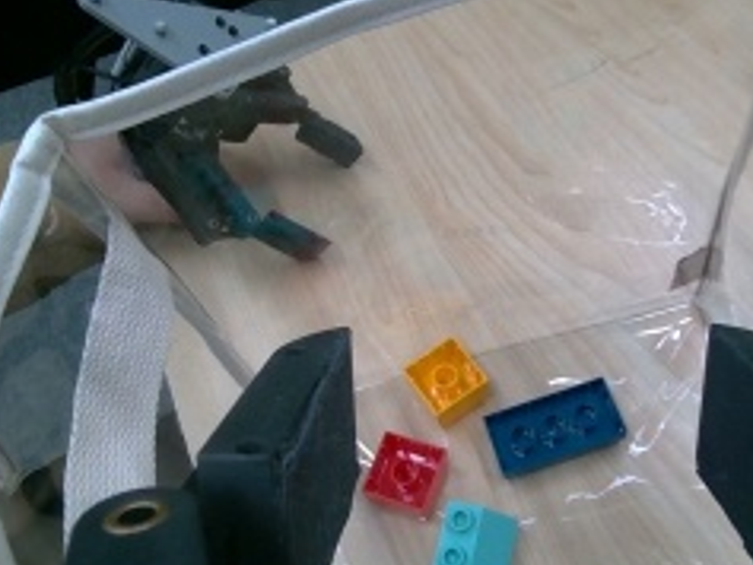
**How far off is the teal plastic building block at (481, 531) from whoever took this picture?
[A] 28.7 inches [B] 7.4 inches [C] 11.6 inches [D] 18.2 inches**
C

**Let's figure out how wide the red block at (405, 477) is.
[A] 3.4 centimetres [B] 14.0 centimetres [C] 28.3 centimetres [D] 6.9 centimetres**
A

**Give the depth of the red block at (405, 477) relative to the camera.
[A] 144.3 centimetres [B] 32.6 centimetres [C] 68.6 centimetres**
B

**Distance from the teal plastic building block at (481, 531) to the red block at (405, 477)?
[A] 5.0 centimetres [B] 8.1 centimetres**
A

